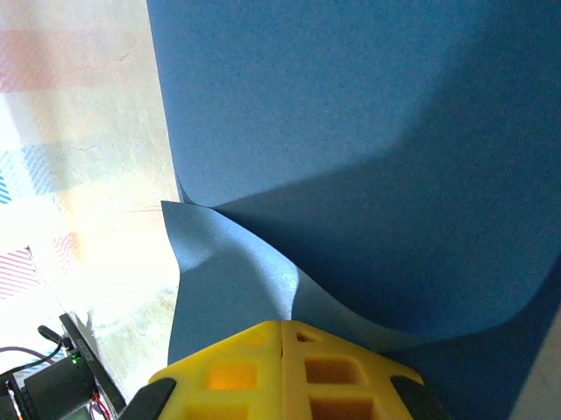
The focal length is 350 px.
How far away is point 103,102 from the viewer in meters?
0.137

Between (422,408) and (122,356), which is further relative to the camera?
(122,356)

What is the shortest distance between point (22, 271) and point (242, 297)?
0.708 m

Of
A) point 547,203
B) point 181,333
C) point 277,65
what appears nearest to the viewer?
point 547,203

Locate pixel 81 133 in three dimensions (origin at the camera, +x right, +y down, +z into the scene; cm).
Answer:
(-9.7, -3.9, 17.0)

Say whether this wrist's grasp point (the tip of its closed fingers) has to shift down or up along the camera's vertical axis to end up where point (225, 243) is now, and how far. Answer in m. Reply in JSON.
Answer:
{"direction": "up", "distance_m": 0.026}

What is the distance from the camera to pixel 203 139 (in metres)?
0.094

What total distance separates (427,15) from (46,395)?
0.481 m

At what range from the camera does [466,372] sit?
0.059 metres

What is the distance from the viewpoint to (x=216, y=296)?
0.115 m

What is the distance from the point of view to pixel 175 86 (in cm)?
9.6

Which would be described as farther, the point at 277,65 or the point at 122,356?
the point at 122,356

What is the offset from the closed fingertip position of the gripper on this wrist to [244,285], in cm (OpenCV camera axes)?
(-1.1, -1.3, 0.8)

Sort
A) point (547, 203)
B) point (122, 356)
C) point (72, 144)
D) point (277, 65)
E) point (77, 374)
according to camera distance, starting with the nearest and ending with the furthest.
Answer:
point (547, 203)
point (277, 65)
point (72, 144)
point (122, 356)
point (77, 374)

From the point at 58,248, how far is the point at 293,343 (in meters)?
0.336

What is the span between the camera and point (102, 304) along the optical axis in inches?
10.41

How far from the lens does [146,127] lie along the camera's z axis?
11.7cm

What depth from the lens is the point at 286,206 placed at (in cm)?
7.9

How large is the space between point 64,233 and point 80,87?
0.178 meters

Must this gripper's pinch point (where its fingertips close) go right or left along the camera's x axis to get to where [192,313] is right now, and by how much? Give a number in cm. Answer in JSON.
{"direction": "left", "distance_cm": 3.3}

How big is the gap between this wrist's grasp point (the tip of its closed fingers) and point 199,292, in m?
0.041

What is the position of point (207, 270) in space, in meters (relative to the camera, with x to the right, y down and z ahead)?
(-0.023, 0.020, 0.113)

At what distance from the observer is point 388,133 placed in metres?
0.056

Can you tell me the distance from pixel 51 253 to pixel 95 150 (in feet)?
0.921

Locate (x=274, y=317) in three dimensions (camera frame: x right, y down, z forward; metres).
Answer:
(0.000, 0.029, 0.095)

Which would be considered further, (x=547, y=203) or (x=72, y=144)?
(x=72, y=144)
